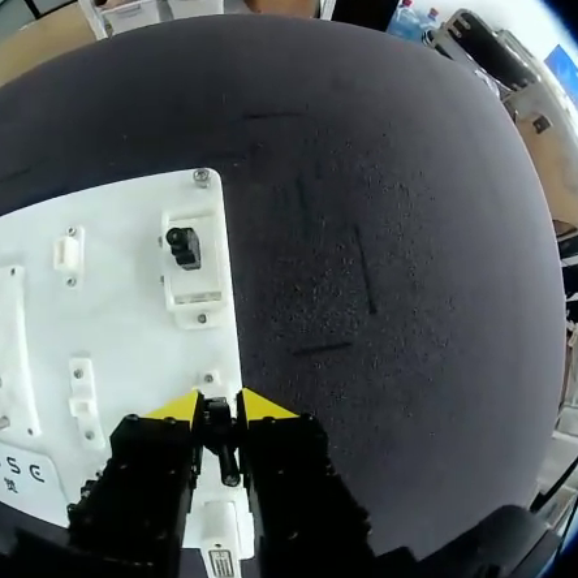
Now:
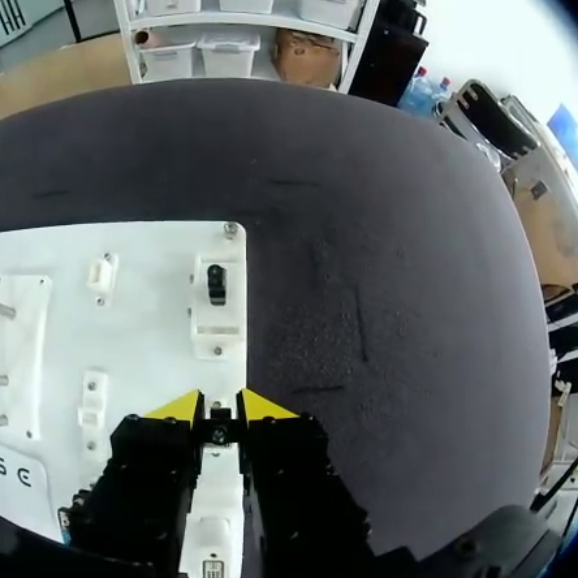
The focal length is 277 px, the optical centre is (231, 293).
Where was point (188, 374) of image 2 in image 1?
[174, 347]
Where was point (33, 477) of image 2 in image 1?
[44, 472]
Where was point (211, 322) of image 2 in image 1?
[189, 289]
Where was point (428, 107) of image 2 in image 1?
[418, 36]
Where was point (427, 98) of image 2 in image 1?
[415, 27]
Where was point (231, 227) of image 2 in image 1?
[201, 174]
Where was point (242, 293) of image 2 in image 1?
[222, 249]
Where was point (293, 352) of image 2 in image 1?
[290, 308]
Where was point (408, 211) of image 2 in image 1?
[408, 139]
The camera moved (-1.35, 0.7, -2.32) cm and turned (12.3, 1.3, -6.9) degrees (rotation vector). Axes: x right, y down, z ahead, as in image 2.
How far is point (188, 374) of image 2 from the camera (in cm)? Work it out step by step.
Same point in image 1: (174, 347)
Lens distortion: small
With the camera's turn undone = (174, 347) rotated by (-12.3, -1.3, 6.9) degrees = (153, 404)
Shift in x = 153 − 188 = -35 px
Pixels from centre = 153 − 231 = -78 px
Depth = (focal length × move right − pixels from centre × move ahead) / shift = (277 × (-1.35) − (-78) × (-2.32)) / (-35) = (-373.95 − 180.96) / (-35) = -554.91 / (-35) = 15.9 cm
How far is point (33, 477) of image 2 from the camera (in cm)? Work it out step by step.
Same point in image 1: (44, 472)
Lens distortion: too large to triangulate
Depth by eye ≈ 12.4 cm
